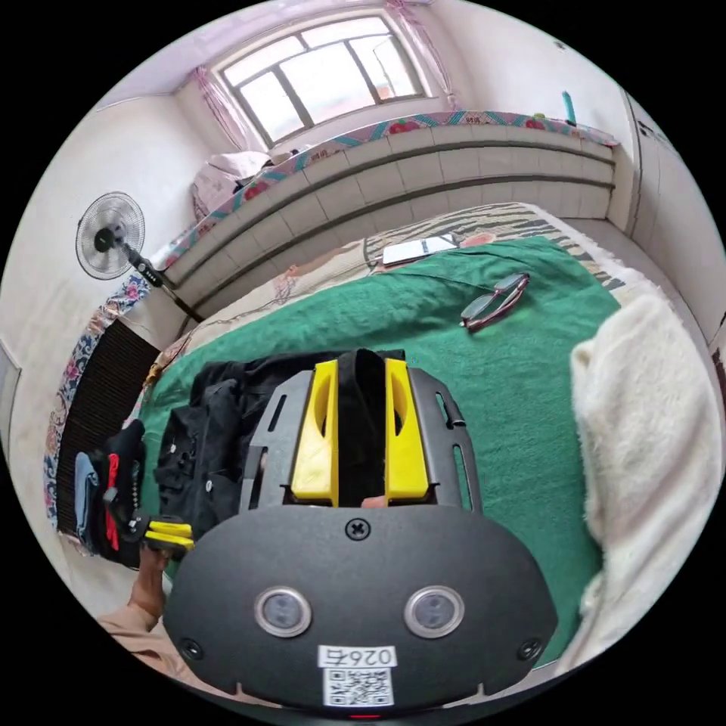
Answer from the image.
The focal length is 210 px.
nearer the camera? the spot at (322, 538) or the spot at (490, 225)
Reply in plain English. Pretty sure it's the spot at (322, 538).
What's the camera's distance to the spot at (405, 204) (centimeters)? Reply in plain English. Roughly 85.9 centimetres from the viewpoint.
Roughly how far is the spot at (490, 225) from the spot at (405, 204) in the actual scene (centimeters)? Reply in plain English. Straight line: 67.8 centimetres.
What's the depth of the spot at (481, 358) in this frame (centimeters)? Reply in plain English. Its depth is about 24.6 centimetres.
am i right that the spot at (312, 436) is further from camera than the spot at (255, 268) No
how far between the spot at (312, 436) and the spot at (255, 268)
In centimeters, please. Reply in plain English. I'd say 133.7 centimetres.
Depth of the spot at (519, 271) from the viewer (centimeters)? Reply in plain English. About 27.4 centimetres.
